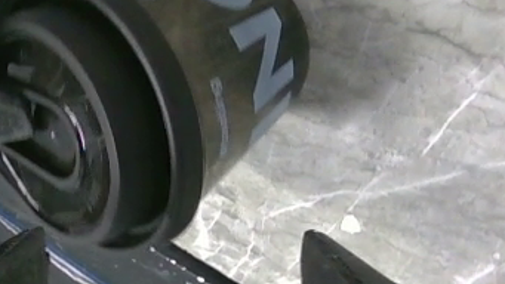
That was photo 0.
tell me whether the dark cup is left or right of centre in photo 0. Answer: Left
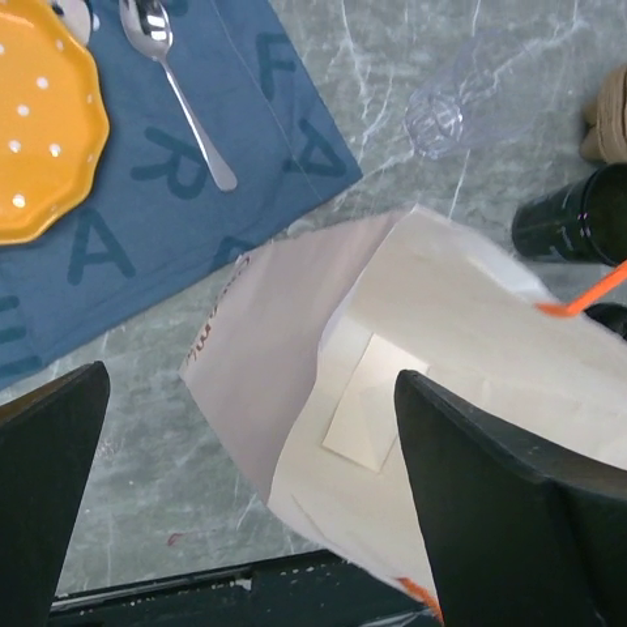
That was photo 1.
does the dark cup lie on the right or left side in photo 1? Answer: Right
